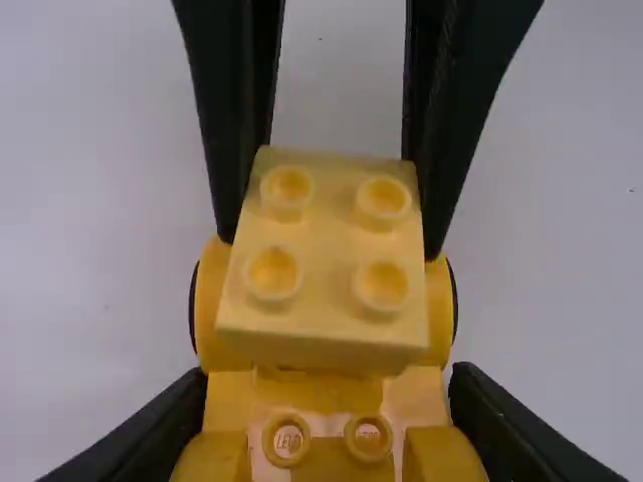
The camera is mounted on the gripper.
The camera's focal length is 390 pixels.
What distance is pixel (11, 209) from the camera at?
In this image, the depth of pixel (11, 209) is roughly 13.9 cm.

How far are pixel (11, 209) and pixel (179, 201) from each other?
Measured in 3D, the distance from pixel (11, 209) to pixel (179, 201) is 6.1 cm.

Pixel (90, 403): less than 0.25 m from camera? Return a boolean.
True

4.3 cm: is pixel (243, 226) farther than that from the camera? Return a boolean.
True

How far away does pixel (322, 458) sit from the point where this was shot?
Pixel (322, 458) lies at roughly 7.2 cm from the camera.

